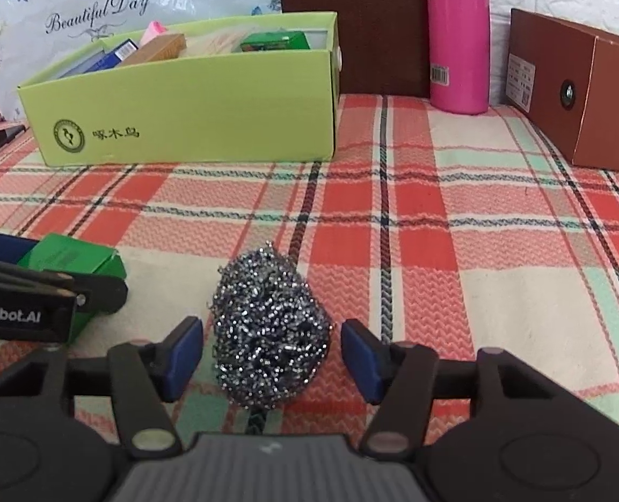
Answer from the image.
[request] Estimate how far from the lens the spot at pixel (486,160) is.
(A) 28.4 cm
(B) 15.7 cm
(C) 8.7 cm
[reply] A
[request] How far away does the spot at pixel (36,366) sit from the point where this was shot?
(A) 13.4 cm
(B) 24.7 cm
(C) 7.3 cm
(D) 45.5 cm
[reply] C
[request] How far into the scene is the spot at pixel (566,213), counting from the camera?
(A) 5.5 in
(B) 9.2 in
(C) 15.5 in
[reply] B
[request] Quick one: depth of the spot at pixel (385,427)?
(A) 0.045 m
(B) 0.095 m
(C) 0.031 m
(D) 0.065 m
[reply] D
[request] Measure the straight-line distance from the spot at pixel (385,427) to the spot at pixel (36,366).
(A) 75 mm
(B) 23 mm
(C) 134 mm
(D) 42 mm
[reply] A
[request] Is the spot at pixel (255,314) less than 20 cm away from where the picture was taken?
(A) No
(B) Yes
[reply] B
